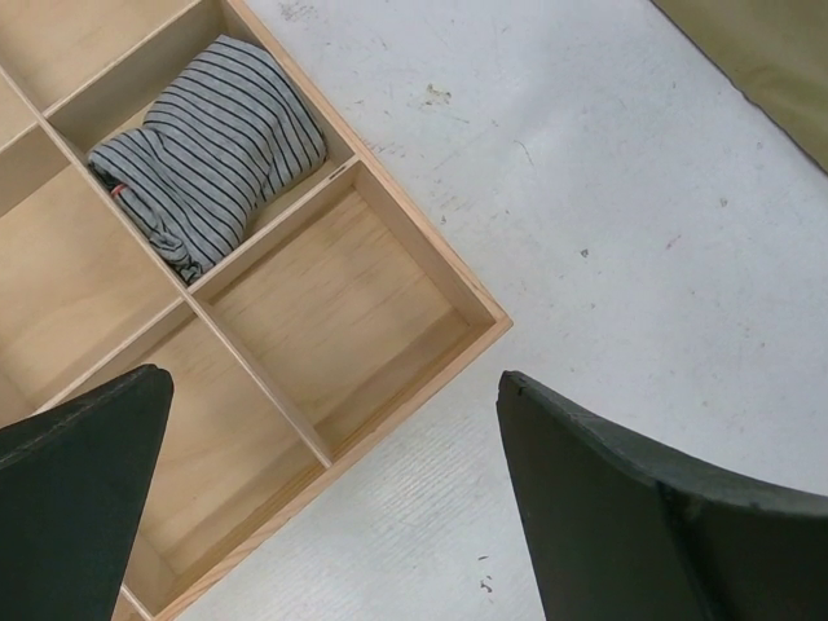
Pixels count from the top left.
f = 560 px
relative to the grey-blue striped cloth roll, is the fabric near <807, 52> left or right in the picture?
(A) right
(B) left
-> A
Is it true that advancing the gripper 300 millimeters would make its fingertips overshoot the grey-blue striped cloth roll?
(A) Yes
(B) No
-> A
Would moving the gripper ahead by 100 millimeters leave its fingertips short of the fabric near <807, 52>?
(A) No
(B) Yes
-> B
